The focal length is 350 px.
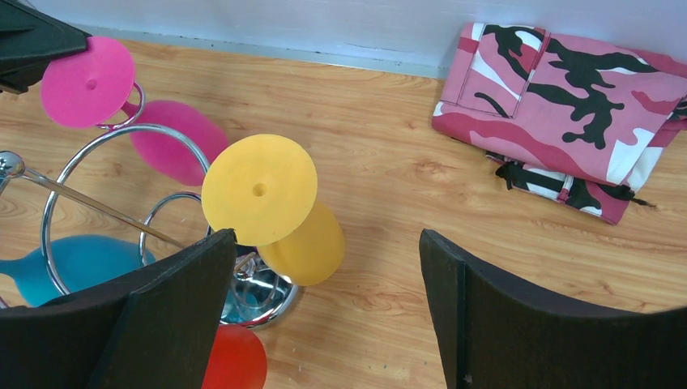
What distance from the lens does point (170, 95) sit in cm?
56.6

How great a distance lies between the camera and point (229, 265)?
0.466ft

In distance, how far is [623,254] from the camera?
0.410 meters

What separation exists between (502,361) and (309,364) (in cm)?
37.1

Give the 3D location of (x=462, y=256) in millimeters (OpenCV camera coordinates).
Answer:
(38, 20, 109)

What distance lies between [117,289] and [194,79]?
0.565m

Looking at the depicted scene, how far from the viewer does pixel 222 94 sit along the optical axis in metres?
0.556

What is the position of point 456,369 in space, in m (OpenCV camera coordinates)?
(0.035, 0.053, 0.103)

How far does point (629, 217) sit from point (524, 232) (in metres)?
0.128

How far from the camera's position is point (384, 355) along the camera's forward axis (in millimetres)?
396

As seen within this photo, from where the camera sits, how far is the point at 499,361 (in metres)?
0.076

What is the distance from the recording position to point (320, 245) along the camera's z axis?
0.975 feet

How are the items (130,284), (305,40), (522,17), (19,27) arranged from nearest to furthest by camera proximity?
(130,284), (19,27), (522,17), (305,40)

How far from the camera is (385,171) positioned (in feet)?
1.573

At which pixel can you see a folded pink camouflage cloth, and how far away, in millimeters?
[567, 113], 403 millimeters

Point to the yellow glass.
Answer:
[259,191]

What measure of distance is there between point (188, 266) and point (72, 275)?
0.785 feet

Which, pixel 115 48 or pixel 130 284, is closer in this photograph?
pixel 130 284

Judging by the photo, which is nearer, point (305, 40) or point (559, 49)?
point (559, 49)
